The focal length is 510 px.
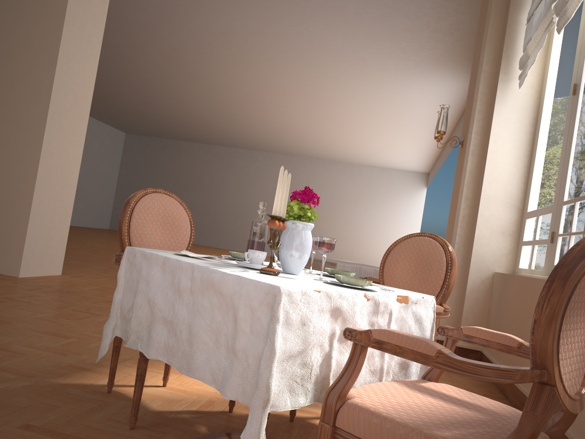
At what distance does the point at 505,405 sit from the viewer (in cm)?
141

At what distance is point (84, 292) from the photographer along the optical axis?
4.69 meters

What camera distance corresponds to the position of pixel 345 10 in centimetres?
693

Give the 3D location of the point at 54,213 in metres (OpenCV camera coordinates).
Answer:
(-2.49, -0.13, 5.30)

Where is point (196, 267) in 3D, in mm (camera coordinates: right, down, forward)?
(-276, 121, 1453)

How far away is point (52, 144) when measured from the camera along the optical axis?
16.7ft

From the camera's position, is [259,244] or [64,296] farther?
[64,296]

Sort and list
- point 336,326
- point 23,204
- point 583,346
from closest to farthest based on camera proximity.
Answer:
point 583,346 → point 336,326 → point 23,204

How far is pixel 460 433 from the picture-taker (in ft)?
3.65

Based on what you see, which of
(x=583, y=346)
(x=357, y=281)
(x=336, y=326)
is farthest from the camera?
(x=357, y=281)

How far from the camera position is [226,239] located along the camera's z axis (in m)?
19.8

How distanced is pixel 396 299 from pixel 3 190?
4.72m

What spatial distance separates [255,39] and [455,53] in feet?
10.6

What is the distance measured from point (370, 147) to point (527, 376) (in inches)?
595

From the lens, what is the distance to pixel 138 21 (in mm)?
8536

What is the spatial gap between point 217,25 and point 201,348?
7722 mm

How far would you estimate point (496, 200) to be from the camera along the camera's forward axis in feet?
13.9

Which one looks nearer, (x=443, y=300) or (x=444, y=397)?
(x=444, y=397)

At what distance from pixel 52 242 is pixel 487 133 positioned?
4438 millimetres

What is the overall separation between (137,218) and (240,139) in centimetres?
1595

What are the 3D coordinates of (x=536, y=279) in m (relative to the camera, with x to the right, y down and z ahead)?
(1.47, 0.33, 3.06)

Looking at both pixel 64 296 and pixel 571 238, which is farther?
pixel 64 296

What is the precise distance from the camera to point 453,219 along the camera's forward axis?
15.1 feet
